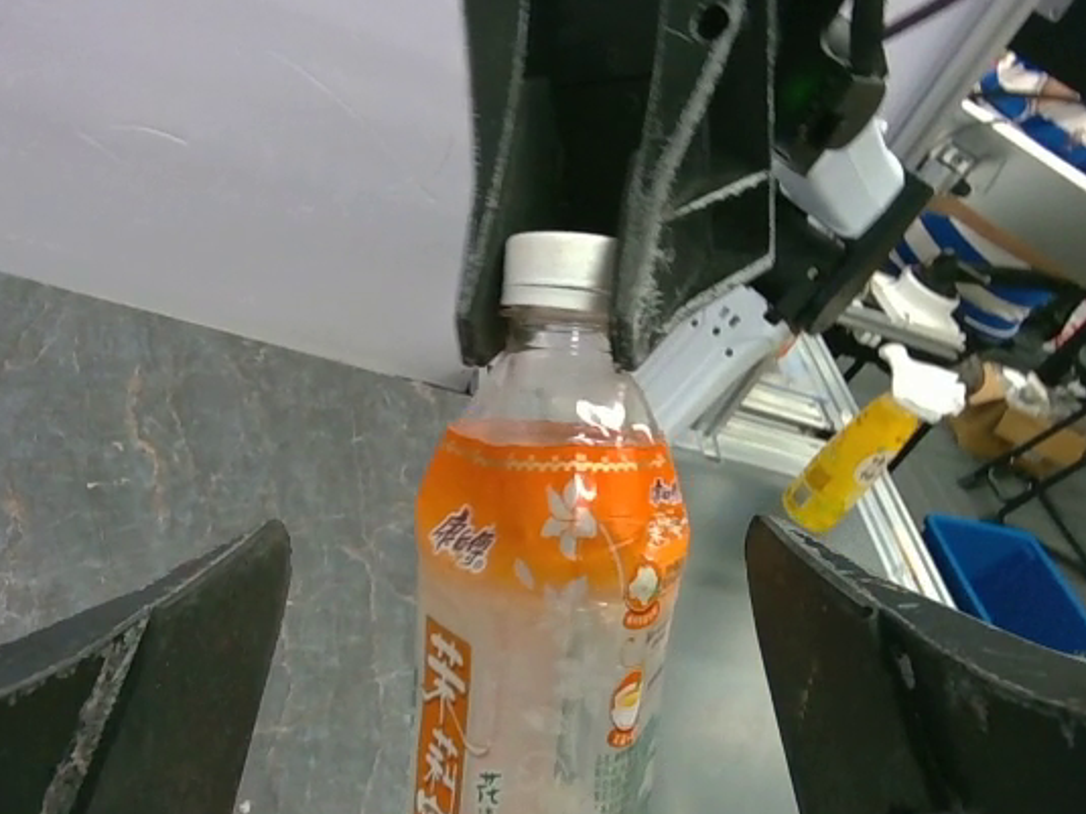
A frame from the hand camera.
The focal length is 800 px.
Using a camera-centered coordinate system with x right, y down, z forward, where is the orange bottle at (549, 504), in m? (0.005, 0.015, 0.149)
